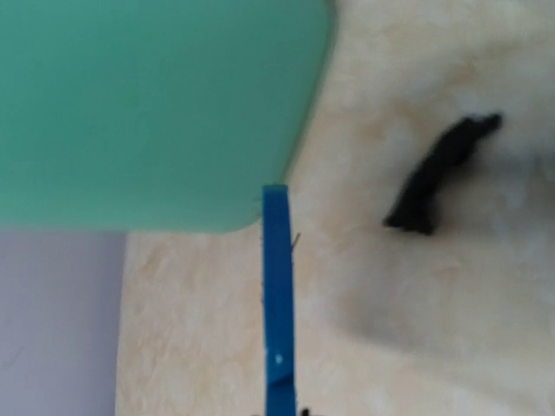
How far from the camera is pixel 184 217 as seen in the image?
25.2cm

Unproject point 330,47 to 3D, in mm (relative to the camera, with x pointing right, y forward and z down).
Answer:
(34, 255, -97)

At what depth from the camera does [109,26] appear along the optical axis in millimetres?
177

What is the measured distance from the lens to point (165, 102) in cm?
20.6

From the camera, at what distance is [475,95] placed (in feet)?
0.582

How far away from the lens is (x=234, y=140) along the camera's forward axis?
0.239m

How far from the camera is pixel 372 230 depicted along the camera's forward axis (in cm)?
21.7

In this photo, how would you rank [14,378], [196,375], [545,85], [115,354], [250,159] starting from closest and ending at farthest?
[545,85]
[250,159]
[196,375]
[14,378]
[115,354]

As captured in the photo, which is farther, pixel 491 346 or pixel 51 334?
pixel 51 334

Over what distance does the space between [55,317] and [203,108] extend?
0.409 meters

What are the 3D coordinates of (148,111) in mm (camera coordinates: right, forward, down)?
(-59, 203, -46)

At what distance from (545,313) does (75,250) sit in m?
0.508

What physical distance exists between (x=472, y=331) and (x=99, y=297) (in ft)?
1.575

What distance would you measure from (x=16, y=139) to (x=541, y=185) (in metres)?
0.214

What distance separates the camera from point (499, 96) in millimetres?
168

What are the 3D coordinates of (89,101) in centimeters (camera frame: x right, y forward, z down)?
(-8.2, 18.6, -4.7)

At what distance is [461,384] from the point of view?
16.5 centimetres

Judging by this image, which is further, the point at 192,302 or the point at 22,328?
the point at 22,328

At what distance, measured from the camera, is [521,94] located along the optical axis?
0.160 m

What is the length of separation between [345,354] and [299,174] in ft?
0.361

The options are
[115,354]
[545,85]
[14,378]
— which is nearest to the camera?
[545,85]

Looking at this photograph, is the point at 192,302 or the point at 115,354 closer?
the point at 192,302

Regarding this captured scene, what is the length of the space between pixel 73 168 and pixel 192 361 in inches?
8.51
